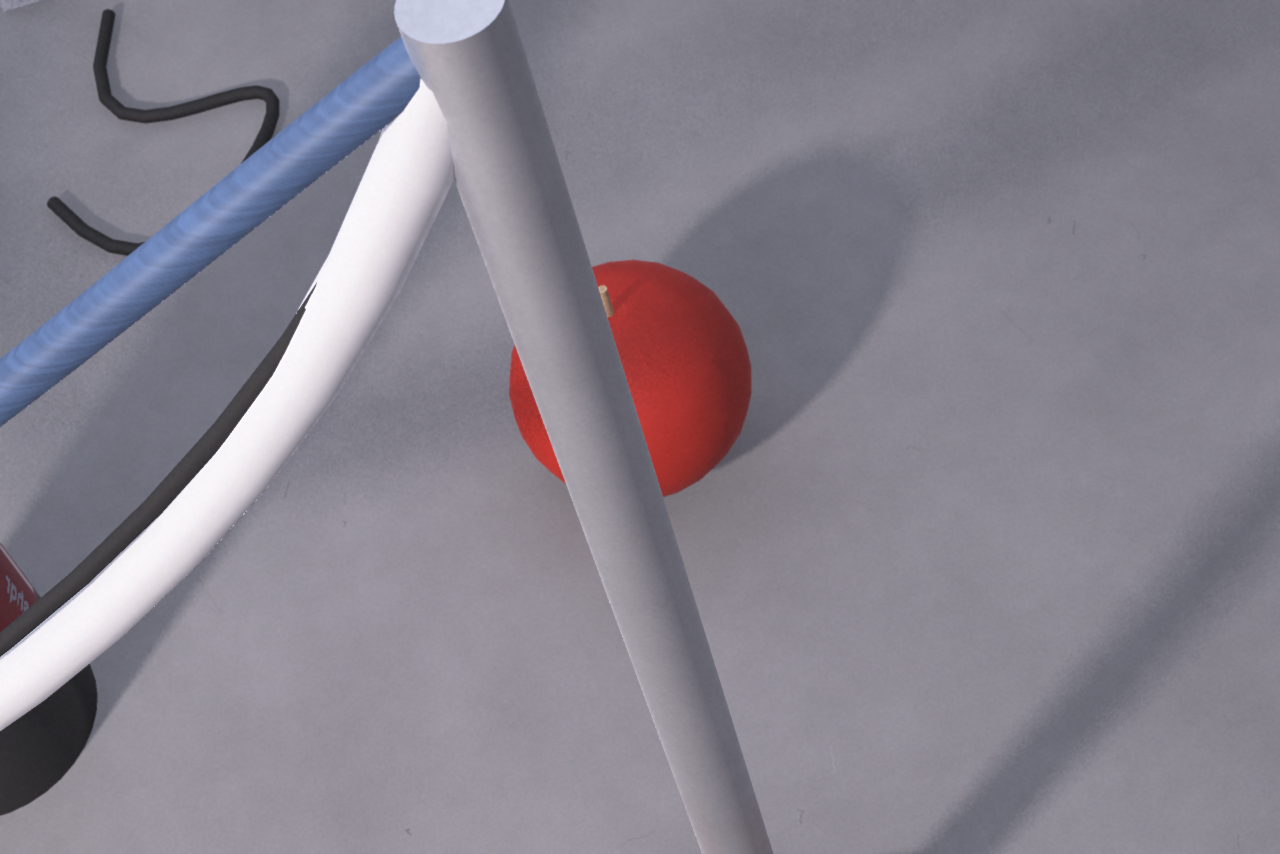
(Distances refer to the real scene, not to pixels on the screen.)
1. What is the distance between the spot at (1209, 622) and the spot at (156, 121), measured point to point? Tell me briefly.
Somewhere around 0.376 m.
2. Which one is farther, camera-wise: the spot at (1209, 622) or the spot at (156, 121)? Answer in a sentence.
The spot at (156, 121) is further.
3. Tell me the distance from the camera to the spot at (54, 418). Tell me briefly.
0.701 m from the camera.
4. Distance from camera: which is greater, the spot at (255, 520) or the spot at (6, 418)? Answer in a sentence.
The farther one is the spot at (255, 520).
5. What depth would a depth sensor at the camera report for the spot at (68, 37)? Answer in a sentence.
The camera is 0.796 m from the spot at (68, 37).
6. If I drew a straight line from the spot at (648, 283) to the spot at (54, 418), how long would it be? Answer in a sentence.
It's about 0.200 m.
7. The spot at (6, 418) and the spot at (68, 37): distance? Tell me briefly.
0.494 m
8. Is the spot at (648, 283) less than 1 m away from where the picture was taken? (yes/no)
yes
